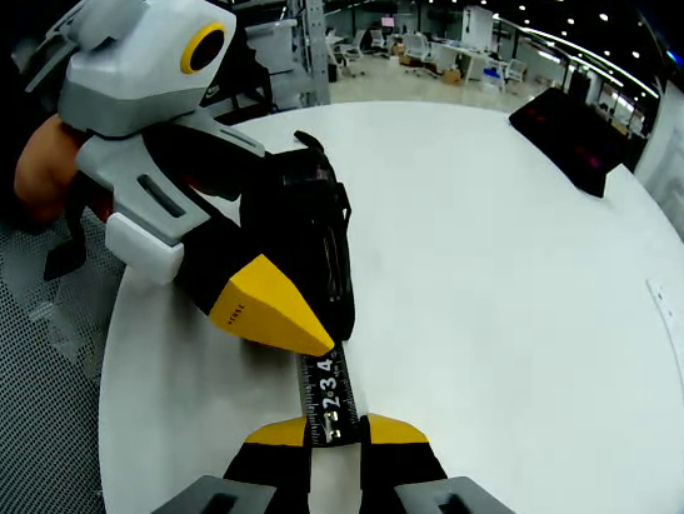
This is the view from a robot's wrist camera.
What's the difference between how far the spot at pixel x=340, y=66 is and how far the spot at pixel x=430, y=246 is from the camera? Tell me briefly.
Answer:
301.7 cm behind.
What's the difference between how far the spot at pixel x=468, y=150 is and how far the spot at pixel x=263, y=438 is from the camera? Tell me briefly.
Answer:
21.2 cm behind.
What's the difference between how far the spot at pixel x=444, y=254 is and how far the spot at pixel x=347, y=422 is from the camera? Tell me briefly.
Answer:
8.6 cm behind.
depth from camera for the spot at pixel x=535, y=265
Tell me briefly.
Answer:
Depth: 17.8 cm.
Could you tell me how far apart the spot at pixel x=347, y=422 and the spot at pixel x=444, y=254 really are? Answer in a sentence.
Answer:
I get 13.4 cm.
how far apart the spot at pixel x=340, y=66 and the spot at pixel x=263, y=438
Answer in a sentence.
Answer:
My estimate is 427.3 cm.
